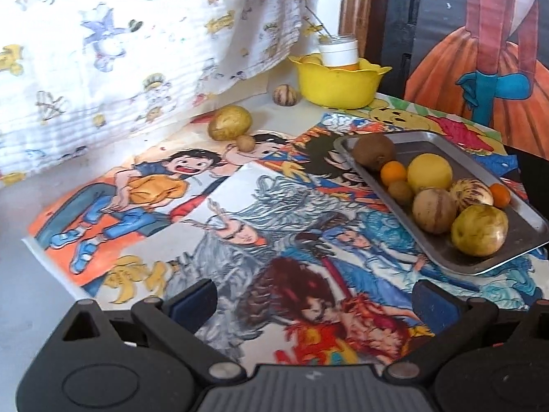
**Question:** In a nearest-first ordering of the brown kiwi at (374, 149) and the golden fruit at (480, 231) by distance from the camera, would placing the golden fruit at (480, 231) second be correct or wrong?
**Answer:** Wrong.

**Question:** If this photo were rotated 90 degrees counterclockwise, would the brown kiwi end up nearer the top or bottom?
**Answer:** Top.

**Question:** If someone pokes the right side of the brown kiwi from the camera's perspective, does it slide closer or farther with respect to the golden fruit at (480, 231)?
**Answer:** Farther.

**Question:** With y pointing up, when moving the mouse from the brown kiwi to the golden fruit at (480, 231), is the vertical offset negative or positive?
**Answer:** Negative.

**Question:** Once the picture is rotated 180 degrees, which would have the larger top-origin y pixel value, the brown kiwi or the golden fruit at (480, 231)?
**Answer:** The brown kiwi.

